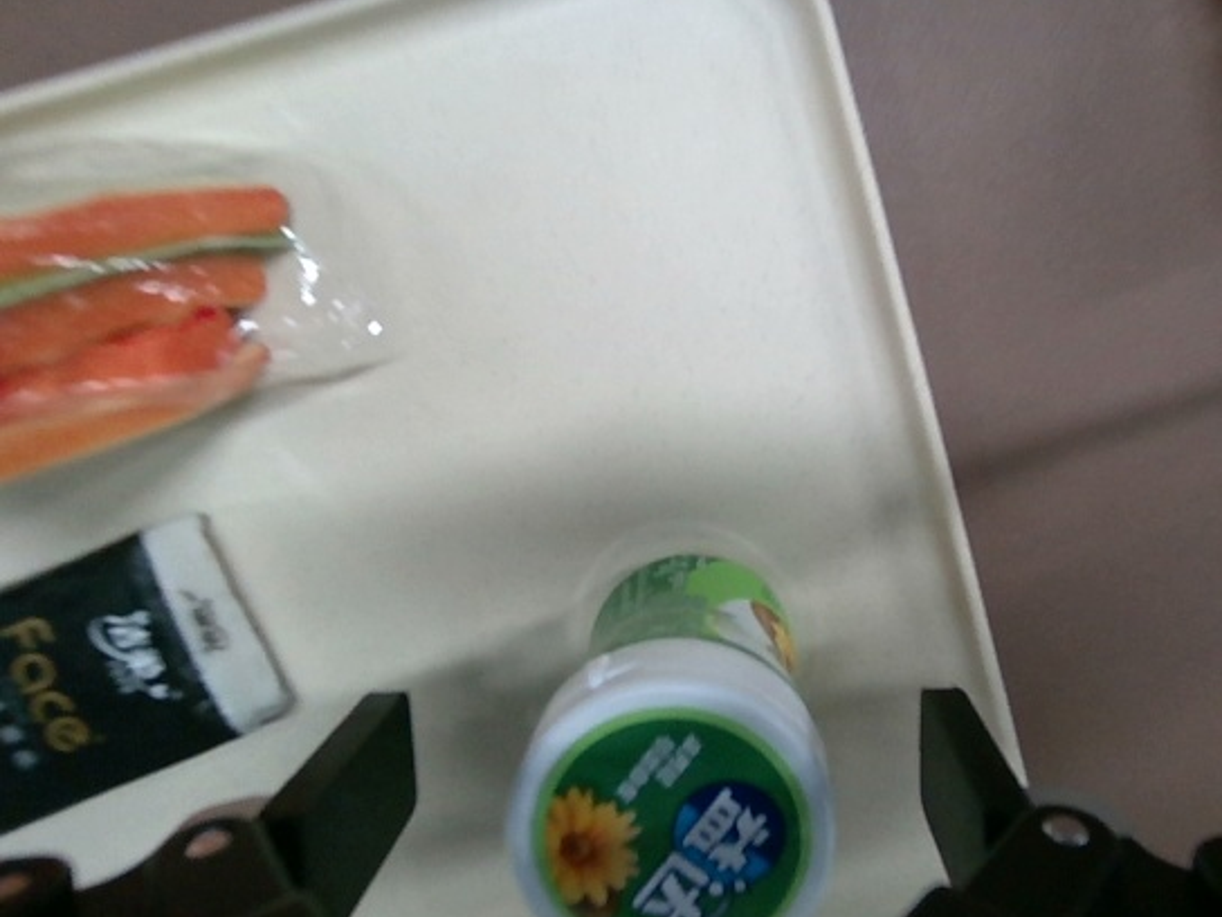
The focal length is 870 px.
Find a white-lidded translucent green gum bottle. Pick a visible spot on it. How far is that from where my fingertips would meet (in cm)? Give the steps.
Where the fingertips would meet: pixel (674, 699), depth ~ 15.5 cm
White-lidded translucent green gum bottle: pixel (670, 814), depth ~ 13.7 cm
Ahead = object depth - fingertip depth = 13.7 - 15.5 = -1.8 cm
Right of the fingertips ~ 0.0 cm
Down from the fingertips ~ 1.2 cm
Total distance = sqrt(ahead**2 + right**2 + down**2) = sqrt((-1.8)**2 + 0.0**2 + 1.2**2) = 2.2 cm
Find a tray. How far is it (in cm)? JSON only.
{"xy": [641, 293], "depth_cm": 21.3}
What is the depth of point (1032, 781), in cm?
22.6
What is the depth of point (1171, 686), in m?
0.224
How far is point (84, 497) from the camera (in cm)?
21.7
